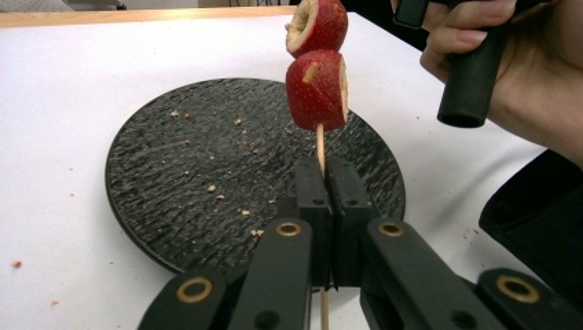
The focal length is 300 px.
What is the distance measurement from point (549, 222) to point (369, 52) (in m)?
0.350

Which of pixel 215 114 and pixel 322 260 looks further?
pixel 215 114

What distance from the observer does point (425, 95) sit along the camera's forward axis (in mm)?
386

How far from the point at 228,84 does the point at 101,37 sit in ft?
0.591

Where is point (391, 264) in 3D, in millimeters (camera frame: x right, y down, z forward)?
(20, 20, 60)

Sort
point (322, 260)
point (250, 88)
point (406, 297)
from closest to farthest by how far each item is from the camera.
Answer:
point (406, 297) → point (322, 260) → point (250, 88)

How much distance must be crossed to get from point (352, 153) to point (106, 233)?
184 millimetres

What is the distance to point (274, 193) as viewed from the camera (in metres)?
0.211

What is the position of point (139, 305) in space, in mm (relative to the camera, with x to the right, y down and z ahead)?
(-78, 72, 152)

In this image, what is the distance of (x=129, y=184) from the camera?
180 mm

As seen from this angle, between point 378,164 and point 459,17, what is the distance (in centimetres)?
11.2

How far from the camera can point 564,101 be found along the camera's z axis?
6.39 inches

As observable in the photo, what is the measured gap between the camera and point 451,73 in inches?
6.99

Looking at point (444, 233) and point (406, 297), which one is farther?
point (444, 233)

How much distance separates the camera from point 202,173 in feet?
0.684

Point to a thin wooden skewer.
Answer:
(319, 147)

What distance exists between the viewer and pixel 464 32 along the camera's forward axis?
6.85 inches

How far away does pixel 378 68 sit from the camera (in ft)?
1.381
